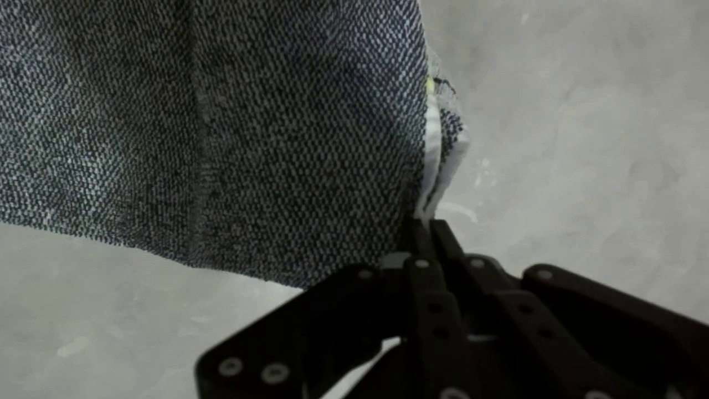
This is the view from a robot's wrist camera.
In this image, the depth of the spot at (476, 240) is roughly 32.0 centimetres.
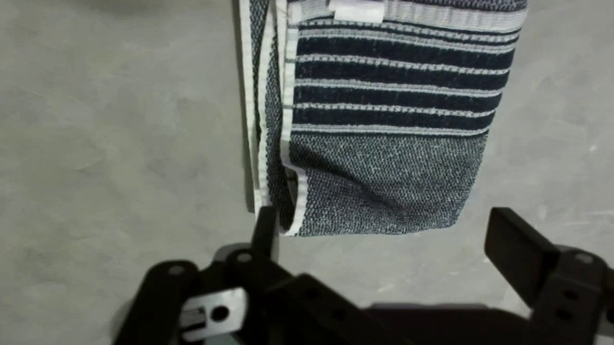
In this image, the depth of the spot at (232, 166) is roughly 36.8 centimetres.
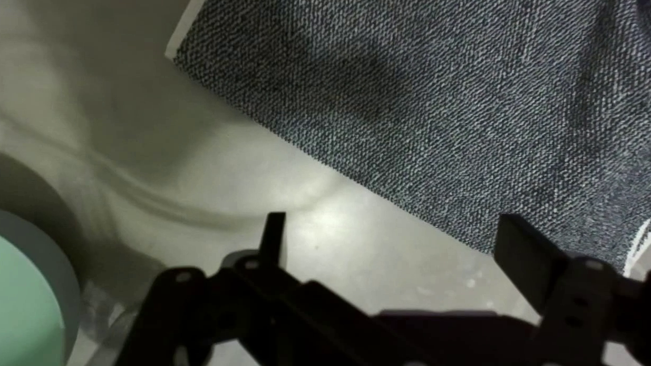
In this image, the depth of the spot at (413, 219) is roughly 31.8 centimetres.
